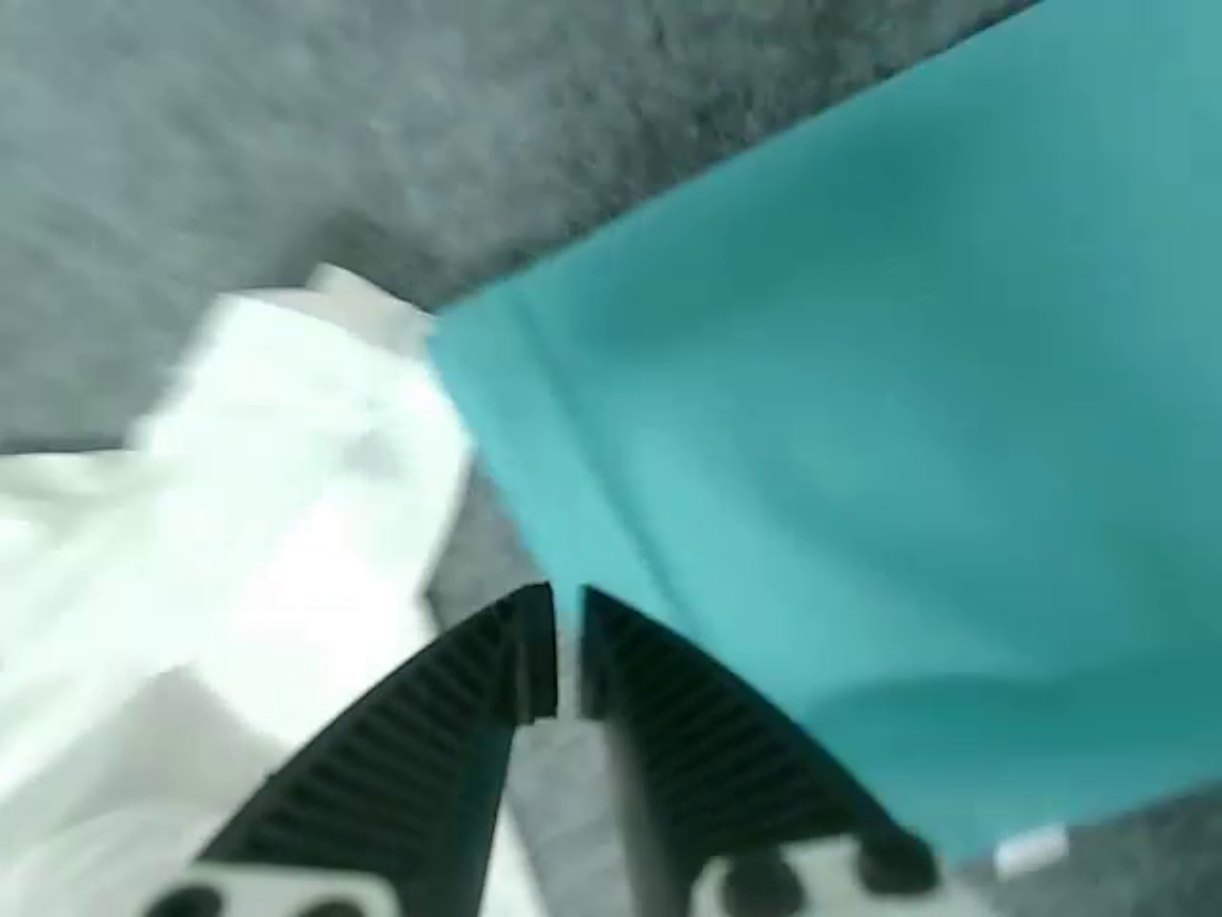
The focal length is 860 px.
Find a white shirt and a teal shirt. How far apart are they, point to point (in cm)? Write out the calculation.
White shirt: pixel (251, 497), depth ≈ 16.2 cm
Teal shirt: pixel (860, 423), depth ≈ 17.8 cm
Difference across the image ≈ 12.0 cm
Depth difference = 17.8 - 16.2 = 1.6 cm
Straight-line distance = √(difference across the image² + depth difference²) = √(12.0² + 1.6²) = 12.1 cm
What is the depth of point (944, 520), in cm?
17.9
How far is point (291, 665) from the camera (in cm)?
18.9
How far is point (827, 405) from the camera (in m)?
0.178
